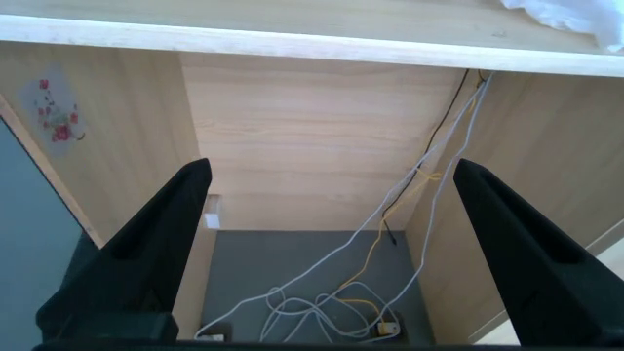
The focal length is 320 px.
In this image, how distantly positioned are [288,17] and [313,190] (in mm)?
836

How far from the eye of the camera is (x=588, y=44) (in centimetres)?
26.6

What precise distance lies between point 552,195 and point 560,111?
0.154m

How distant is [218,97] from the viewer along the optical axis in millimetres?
807

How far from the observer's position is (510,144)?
0.716 metres

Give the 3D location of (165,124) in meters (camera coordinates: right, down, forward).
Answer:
(-0.292, -0.118, 0.656)

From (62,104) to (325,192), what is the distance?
79.7cm

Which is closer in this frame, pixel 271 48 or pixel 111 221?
pixel 271 48

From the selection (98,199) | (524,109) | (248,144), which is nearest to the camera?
(98,199)

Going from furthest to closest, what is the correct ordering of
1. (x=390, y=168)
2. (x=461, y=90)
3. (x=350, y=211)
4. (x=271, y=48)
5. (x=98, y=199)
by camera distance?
(x=350, y=211) > (x=390, y=168) > (x=461, y=90) > (x=98, y=199) > (x=271, y=48)

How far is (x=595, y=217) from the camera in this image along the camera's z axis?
0.537 metres

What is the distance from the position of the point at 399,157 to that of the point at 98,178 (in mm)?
780

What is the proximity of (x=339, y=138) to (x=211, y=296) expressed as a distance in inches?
24.92

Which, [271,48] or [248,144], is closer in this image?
[271,48]

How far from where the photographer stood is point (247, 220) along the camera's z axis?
3.840 feet

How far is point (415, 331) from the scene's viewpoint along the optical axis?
103.4cm

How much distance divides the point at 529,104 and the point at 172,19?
27.42 inches

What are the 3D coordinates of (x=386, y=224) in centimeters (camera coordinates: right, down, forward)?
(27.4, 15.1, 120.4)

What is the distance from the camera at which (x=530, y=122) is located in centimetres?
66.4

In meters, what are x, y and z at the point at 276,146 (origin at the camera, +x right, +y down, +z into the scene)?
(-0.099, -0.103, 0.932)

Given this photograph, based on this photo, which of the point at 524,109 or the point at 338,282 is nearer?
the point at 524,109

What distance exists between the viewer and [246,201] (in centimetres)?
109.3

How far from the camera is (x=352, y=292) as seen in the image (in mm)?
1088
